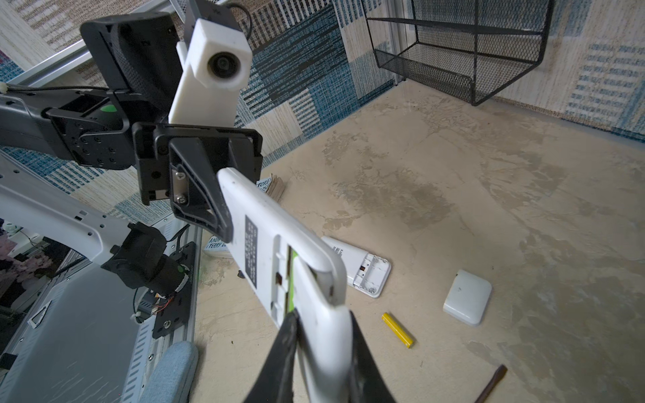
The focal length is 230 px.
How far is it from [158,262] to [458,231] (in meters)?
0.53

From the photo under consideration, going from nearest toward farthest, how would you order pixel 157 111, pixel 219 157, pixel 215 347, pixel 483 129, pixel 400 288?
1. pixel 219 157
2. pixel 157 111
3. pixel 400 288
4. pixel 215 347
5. pixel 483 129

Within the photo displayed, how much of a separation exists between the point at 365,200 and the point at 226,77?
327 mm

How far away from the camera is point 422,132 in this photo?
19.59 inches

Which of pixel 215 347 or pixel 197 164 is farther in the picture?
pixel 215 347

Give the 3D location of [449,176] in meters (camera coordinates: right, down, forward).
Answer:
(0.228, -0.036, 0.397)

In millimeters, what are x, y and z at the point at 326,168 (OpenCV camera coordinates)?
(17, -69, 554)

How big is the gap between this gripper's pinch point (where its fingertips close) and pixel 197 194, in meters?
0.14

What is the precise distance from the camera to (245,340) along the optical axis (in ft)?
1.16

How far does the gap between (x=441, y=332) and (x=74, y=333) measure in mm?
765

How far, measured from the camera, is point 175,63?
0.701ft

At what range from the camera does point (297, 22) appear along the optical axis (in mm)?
587

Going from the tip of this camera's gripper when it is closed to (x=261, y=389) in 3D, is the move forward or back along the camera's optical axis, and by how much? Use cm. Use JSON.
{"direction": "back", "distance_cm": 3.5}

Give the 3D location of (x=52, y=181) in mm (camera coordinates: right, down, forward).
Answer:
(-695, -41, 592)

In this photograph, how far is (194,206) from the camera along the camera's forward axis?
0.18m

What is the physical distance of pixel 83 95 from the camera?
25.0 centimetres

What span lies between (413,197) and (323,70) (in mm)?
467

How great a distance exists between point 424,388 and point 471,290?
0.11 metres

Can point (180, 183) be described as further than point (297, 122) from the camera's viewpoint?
No

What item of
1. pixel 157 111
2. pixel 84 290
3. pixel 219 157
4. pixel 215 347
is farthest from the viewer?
pixel 84 290

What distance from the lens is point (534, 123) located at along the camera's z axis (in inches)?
15.70

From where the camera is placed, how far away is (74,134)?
0.22 m

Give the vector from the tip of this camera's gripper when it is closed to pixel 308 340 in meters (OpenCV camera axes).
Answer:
(-0.003, -0.003, -0.013)

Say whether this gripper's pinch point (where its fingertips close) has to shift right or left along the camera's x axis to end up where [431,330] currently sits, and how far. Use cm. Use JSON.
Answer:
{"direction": "right", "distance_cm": 13.5}

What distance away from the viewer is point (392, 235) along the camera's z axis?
367mm

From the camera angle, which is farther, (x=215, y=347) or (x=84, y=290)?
(x=84, y=290)

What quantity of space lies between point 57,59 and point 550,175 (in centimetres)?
90.8
